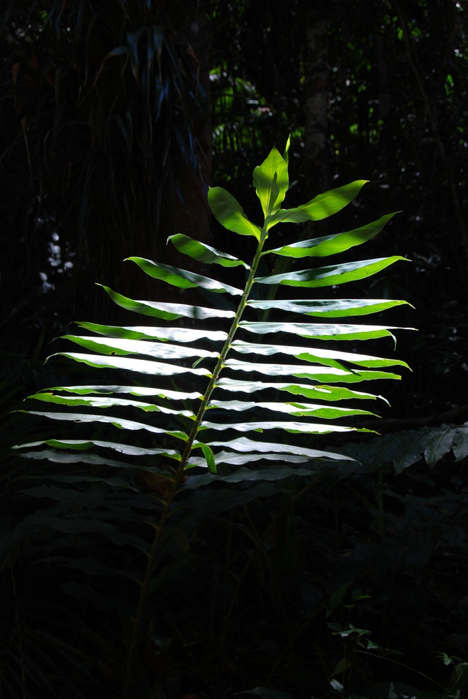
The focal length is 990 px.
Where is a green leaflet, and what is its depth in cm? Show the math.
Pixel: (315, 355)
Endpoints: (231, 345), (407, 365)
Apparent size = √((407 - 231)² + (365 - 345)²) = 177 px
True size ≈ 26.0 cm
Depth = focal length · true size / apparent size = 990 · 26.0 / 177 = 145.4 cm
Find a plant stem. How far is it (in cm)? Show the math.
Pixel: (179, 474)
Endpoints: (123, 698), (263, 230)
Apparent size = √((263 - 123)² + (698 - 230)²) = 488 px
True size ≈ 76.9 cm
Depth = focal length · true size / apparent size = 990 · 76.9 / 488 = 156.0 cm
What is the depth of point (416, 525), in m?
1.978
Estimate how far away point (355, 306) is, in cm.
145.9
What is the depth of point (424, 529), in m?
1.946
